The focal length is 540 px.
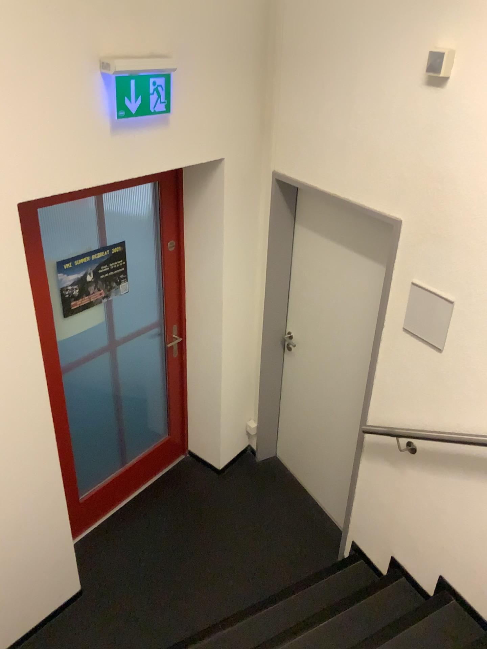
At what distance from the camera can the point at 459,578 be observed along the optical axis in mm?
2299

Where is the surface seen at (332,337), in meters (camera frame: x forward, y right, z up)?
(3.02, 0.50, -0.11)

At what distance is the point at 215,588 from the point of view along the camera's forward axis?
115 inches

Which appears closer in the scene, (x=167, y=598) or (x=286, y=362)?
(x=167, y=598)

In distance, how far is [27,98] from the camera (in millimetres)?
1805

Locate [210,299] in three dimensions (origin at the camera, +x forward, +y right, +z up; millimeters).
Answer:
(3127, -185, 106)

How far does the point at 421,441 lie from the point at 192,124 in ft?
5.73

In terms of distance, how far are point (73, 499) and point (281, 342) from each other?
1.54 meters

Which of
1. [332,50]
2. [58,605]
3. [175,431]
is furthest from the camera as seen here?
[175,431]

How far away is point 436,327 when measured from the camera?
212 cm

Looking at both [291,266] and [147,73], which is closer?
[147,73]

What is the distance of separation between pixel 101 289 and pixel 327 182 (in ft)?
4.13

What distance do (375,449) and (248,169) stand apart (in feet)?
5.21

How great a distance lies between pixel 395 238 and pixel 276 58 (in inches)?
44.6

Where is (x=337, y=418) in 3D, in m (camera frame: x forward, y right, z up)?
(3.14, 0.55, -0.59)

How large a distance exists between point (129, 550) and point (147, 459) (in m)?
0.66

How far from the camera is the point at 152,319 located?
165 inches

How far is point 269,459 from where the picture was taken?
382 cm

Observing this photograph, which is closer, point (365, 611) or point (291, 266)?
point (365, 611)

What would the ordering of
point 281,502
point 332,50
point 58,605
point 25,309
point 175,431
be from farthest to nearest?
point 175,431, point 281,502, point 58,605, point 332,50, point 25,309

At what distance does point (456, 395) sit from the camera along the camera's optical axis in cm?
211

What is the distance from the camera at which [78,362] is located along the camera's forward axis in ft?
9.32

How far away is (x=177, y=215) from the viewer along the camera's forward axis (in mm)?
3061
